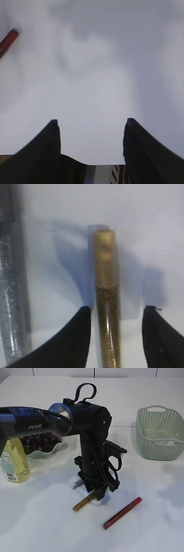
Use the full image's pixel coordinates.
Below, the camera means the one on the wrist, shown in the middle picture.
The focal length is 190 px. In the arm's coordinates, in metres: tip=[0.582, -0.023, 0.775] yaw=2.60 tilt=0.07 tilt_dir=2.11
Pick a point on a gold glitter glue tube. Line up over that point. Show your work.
Gold glitter glue tube: at (106, 299)
Where the gripper would land: (116, 319)
Error right in the picture: about -0.007 m
Error up in the picture: about 0.018 m
Picture right, in the arm's axes = (cos(yaw), sin(yaw)) = (cos(2.60), sin(2.60)) = (-0.857, 0.516)
Picture up, in the arm's axes = (-sin(yaw), cos(yaw)) = (-0.516, -0.857)
Move = error right * picture right + error up * picture up = -0.007 * (-0.857, 0.516) + 0.018 * (-0.516, -0.857) = (-0.003, -0.019) m
Goal = tip + move = (0.582, -0.023) + (-0.003, -0.019) = (0.579, -0.042) m
Distance to move = sqrt((-0.003)^2 + (-0.019)^2) = 0.019 m
Lined up to begin with (within 0.02 m)? 0.019 < 0.02, so yes
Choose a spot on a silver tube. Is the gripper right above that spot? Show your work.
Silver tube: at (8, 291)
Where the gripper would land: (116, 319)
Error right in the picture: about -0.061 m
Error up in the picture: about 0.024 m
Picture right, in the arm's axes = (cos(yaw), sin(yaw)) = (cos(2.60), sin(2.60)) = (-0.857, 0.516)
Picture up, in the arm's axes = (-sin(yaw), cos(yaw)) = (-0.516, -0.857)
Move = error right * picture right + error up * picture up = -0.061 * (-0.857, 0.516) + 0.024 * (-0.516, -0.857) = (0.040, -0.052) m
Goal = tip + move = (0.582, -0.023) + (0.040, -0.052) = (0.622, -0.075) m
Distance to move = sqrt(0.040^2 + (-0.052)^2) = 0.066 m
Lined up (within 0.02 m)? 0.066 >= 0.02, so no
